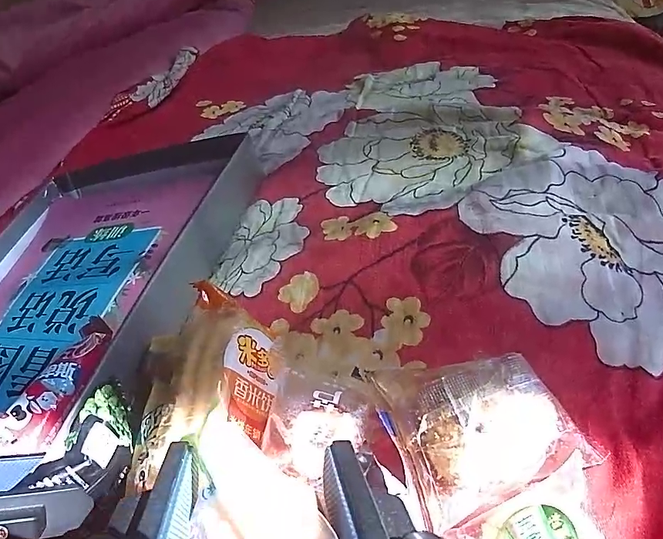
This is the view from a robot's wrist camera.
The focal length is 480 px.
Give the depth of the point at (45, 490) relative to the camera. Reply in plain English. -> Roughly 5.0 inches.
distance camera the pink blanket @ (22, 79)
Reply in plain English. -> It's 26.7 inches away.
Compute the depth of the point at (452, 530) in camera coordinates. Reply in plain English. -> Its depth is about 4.8 inches.
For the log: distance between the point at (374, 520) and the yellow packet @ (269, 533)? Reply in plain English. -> About 1.3 inches.
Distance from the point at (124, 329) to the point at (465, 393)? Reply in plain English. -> They're about 5.9 inches apart.
